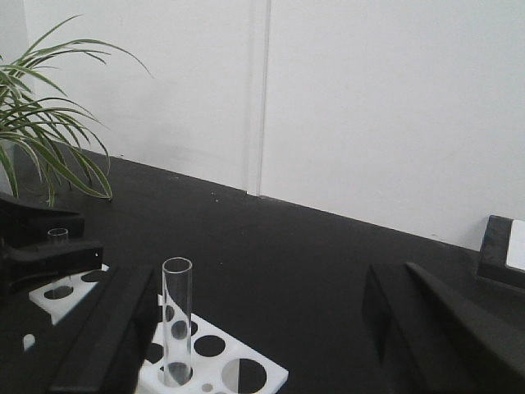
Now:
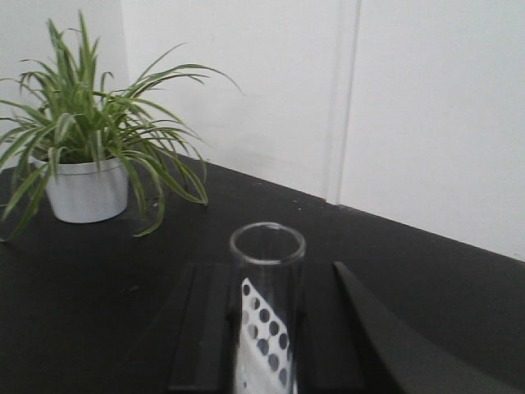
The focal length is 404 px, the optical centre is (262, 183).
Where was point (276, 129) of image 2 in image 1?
[191, 117]
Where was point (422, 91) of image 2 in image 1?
[335, 70]
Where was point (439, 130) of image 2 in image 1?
[354, 110]
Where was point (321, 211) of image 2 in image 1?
[241, 202]
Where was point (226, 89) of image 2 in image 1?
[137, 75]
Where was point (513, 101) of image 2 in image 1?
[422, 77]
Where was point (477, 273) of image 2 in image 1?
[395, 254]
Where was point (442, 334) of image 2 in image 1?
[358, 316]
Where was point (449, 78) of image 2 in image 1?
[361, 56]
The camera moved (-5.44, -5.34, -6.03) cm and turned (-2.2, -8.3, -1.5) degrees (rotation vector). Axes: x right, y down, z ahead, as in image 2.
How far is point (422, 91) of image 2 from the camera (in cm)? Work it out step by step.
Same point in image 1: (335, 70)
Lens distortion: small
Without the rotation = (335, 70) rotated by (2.2, 8.3, 1.5) degrees = (402, 51)
Parallax in y = 51 - 91 = -40 px
Pixels from centre = 51 - 183 = -132 px
Depth = (focal length × move down - pixels from centre × move ahead) / parallax = (404 × (-5.34) - (-132) × (-6.03)) / (-40) = (-2157.36 - 795.96) / (-40) = -2953.32 / (-40) = 73.8 cm
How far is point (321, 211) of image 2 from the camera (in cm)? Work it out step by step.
Same point in image 1: (241, 202)
Lens distortion: small
Without the rotation = (241, 202) rotated by (2.2, 8.3, 1.5) degrees = (299, 187)
Parallax in y = 187 - 211 = -24 px
Pixels from centre = 187 - 183 = 4 px
Depth = (focal length × move down - pixels from centre × move ahead) / parallax = (404 × (-5.34) - 4 × (-6.03)) / (-24) = (-2157.36 - (-24.12)) / (-24) = -2133.24 / (-24) = 88.9 cm
